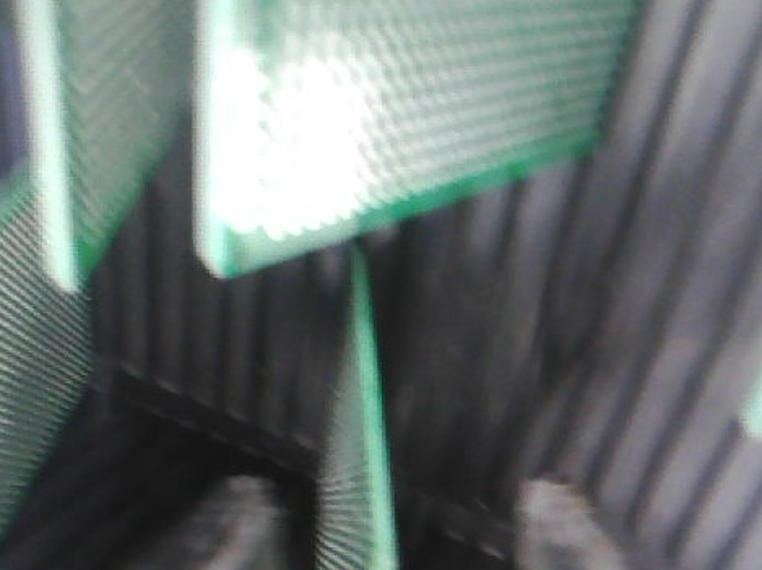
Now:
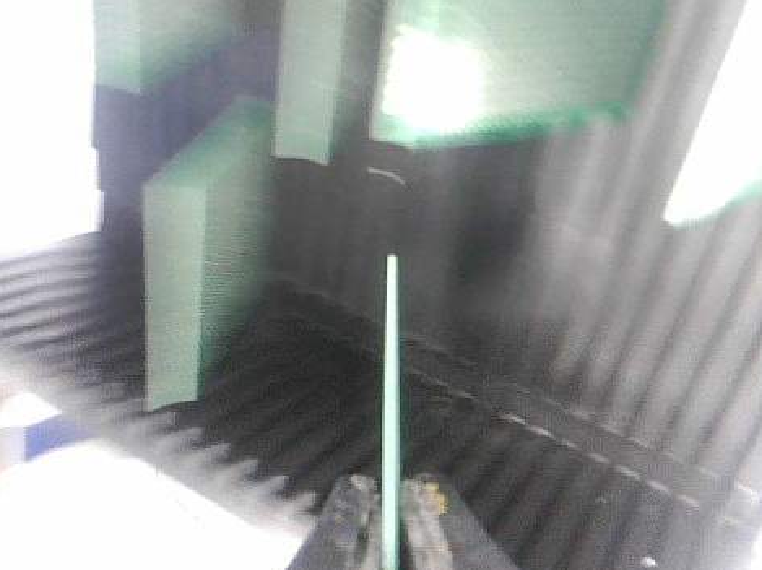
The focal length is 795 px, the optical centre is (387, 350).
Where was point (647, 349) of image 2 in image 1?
[627, 460]
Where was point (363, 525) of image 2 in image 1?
on the gripper
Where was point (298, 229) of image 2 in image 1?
[123, 302]
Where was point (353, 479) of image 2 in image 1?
on the gripper
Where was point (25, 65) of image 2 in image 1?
out of view
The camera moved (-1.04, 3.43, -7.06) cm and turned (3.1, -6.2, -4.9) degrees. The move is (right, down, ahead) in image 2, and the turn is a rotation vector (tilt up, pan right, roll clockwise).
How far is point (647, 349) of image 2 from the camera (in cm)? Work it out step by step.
In image 1: (627, 460)
Lens distortion: small
Without the rotation = (627, 460) rotated by (-3.1, 6.2, 4.9) degrees = (714, 534)
Parallax in y = 534 - 349 = 185 px
Pixels from centre = 534 - 350 = 184 px
Depth = (focal length * move down - pixels from centre * move ahead) / parallax = (795 * 3.43 - 184 * (-7.06)) / 185 = (2726.85 - (-1299.04)) / 185 = 4025.89 / 185 = 21.8 cm
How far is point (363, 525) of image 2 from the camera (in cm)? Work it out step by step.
In image 1: it moves with the camera, so can't triangulate
Depth ~ 10.4 cm
